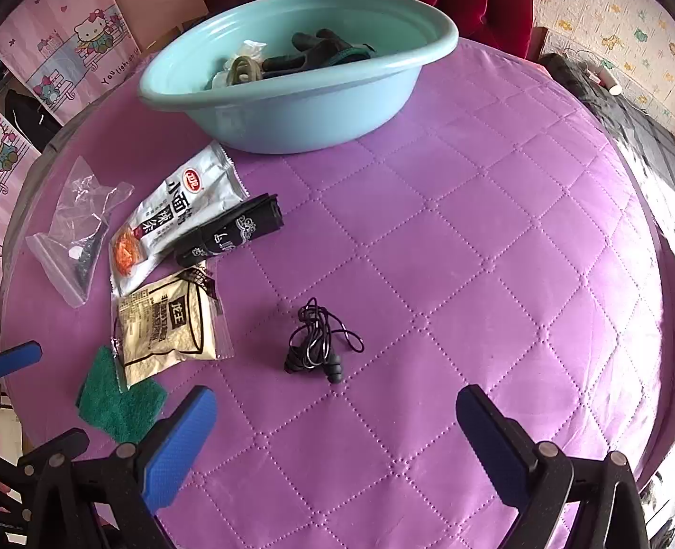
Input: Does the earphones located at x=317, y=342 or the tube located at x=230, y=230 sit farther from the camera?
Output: tube
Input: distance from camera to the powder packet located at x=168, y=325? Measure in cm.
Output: 16.7
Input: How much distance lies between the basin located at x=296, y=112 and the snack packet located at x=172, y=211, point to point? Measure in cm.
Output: 11.7
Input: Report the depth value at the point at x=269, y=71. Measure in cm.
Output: 22.6
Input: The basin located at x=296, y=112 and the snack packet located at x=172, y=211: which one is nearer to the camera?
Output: basin
